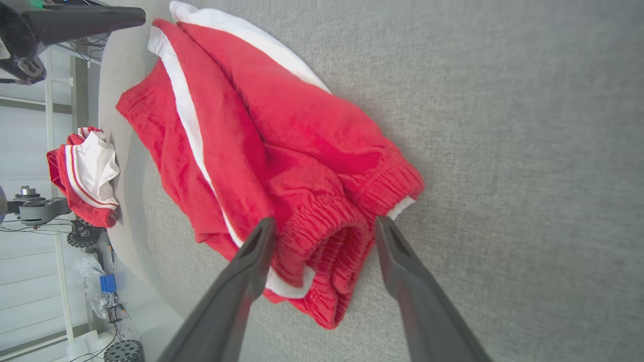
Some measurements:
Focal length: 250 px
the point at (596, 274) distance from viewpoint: 9 centimeters.
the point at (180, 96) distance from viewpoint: 19 centimeters.
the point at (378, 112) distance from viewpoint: 14 centimeters.
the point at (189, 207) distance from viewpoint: 19 centimeters.
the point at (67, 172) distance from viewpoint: 38 centimeters.
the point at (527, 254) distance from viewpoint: 10 centimeters.
